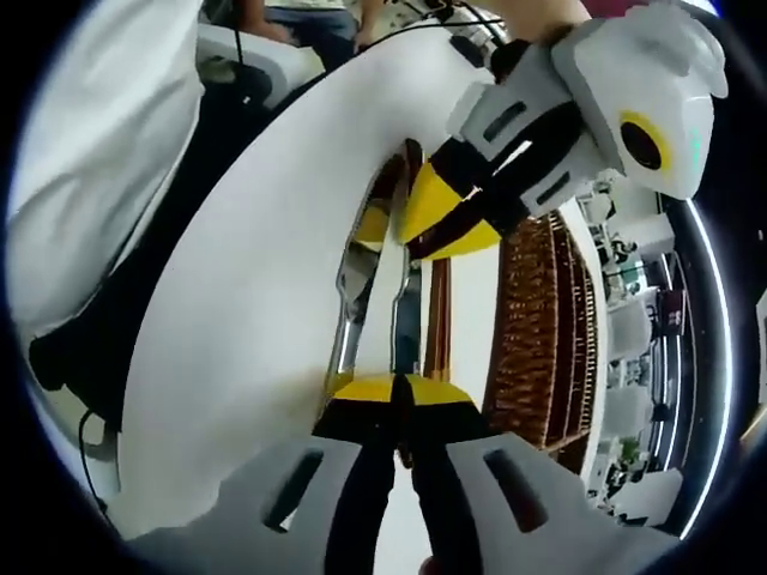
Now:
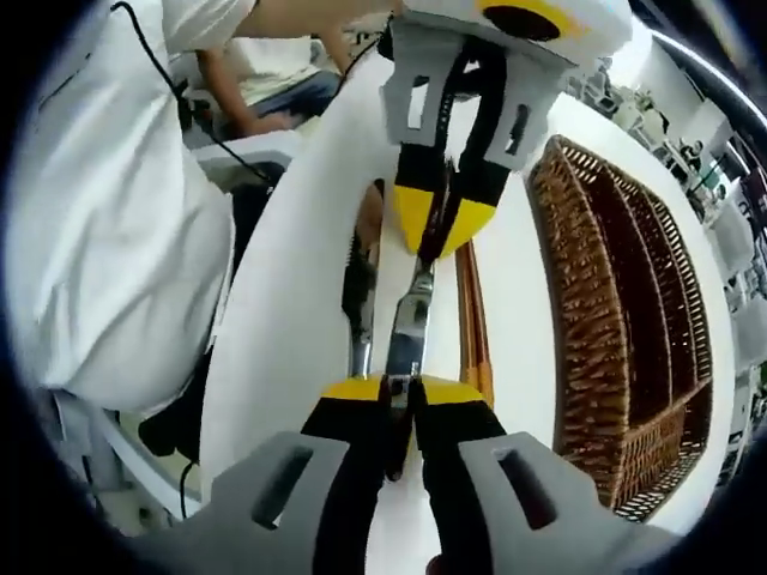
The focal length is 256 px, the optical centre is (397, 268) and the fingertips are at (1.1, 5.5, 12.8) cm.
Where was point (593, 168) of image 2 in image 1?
[555, 230]
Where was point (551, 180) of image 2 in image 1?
[527, 227]
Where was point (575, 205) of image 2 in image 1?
[542, 260]
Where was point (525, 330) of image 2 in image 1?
[473, 346]
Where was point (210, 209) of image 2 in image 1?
[187, 89]
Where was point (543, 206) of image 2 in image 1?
[509, 245]
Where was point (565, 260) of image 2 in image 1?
[515, 298]
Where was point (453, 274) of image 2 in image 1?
[429, 277]
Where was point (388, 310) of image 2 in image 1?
[377, 298]
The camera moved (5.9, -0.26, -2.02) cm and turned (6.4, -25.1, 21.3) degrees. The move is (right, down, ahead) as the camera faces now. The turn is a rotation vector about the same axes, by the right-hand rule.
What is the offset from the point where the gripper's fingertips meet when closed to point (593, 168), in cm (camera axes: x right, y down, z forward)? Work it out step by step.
In image 1: (555, 230)
Lens distortion: too large to triangulate
Depth by eye ≈ 19.6 cm
Right of the camera ≈ 21.0 cm
Down from the camera ≈ -10.7 cm
Offset = (right, down, depth) - fingertips = (21.0, -10.7, 19.6) - (1.1, 5.5, 12.8) = (19.9, -16.2, 6.8) cm
Would the fingertips close on that exact spot? no
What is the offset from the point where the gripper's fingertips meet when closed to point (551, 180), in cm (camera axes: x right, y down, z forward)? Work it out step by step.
In image 1: (527, 227)
Lens distortion: too large to triangulate
Depth by eye ≈ 17.8 cm
Right of the camera ≈ 13.1 cm
Down from the camera ≈ -7.5 cm
Offset = (right, down, depth) - fingertips = (13.1, -7.5, 17.8) - (1.1, 5.5, 12.8) = (12.0, -13.0, 5.0) cm
Would the fingertips close on that exact spot? no
